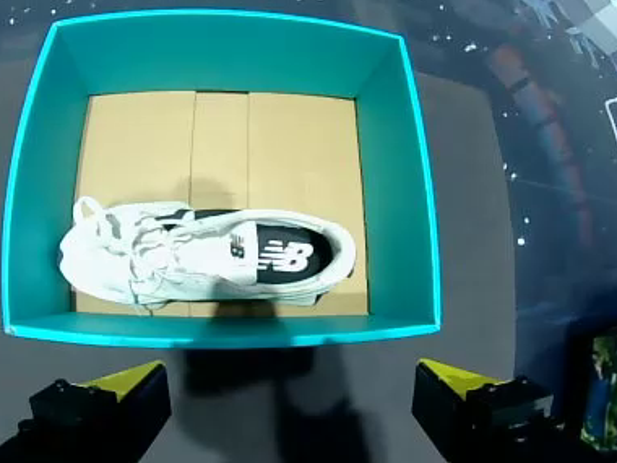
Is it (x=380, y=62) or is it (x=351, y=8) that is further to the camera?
(x=351, y=8)

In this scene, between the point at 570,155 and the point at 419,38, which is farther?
the point at 570,155

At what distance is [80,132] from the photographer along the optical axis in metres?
0.339

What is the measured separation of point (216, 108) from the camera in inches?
15.55

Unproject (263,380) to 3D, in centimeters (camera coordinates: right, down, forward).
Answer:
(-5.0, 17.0, 36.5)

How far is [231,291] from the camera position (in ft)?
0.927

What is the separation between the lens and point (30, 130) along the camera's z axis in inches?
8.63

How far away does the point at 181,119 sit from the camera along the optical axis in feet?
1.250

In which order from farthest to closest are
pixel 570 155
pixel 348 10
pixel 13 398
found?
1. pixel 570 155
2. pixel 348 10
3. pixel 13 398

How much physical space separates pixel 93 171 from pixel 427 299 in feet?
1.266

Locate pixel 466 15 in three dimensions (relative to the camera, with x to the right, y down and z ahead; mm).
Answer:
(348, -469, 583)

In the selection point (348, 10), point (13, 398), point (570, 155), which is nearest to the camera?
point (13, 398)

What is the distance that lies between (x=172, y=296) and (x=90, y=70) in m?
0.279

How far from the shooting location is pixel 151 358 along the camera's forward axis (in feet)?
1.100

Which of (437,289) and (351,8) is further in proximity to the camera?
(351,8)

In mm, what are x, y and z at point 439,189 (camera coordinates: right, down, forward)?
(189, -62, 472)

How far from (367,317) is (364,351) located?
69mm

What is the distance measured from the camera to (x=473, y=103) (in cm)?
52.8

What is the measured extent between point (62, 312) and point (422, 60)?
0.629 metres

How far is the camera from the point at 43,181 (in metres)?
0.255

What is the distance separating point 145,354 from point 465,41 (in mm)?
748

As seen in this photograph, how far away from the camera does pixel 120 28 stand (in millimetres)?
261

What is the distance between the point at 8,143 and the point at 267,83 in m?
0.361
